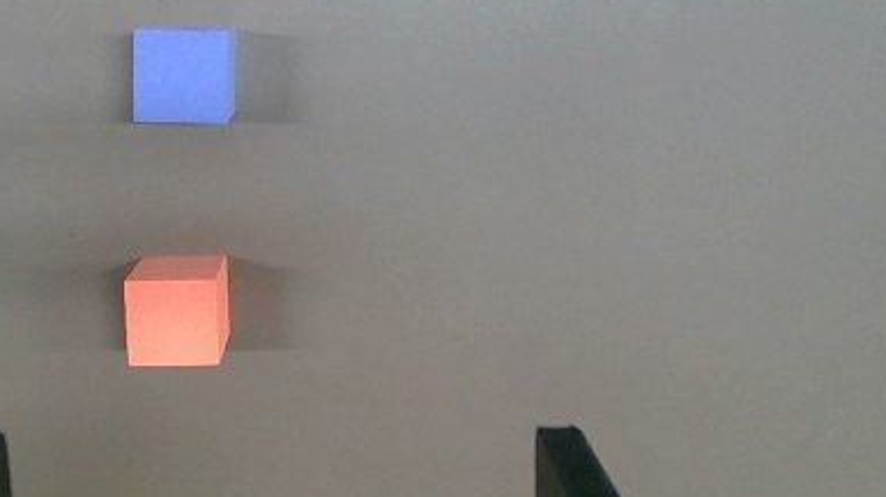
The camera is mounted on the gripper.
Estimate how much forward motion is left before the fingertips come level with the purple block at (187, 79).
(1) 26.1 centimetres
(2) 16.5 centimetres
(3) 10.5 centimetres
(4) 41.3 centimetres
4

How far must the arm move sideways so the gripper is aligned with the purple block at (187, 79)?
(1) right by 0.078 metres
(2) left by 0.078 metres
2

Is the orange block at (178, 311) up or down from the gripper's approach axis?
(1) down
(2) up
1

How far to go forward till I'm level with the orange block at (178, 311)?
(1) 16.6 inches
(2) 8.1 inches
1

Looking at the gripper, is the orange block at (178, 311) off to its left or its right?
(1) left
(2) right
1

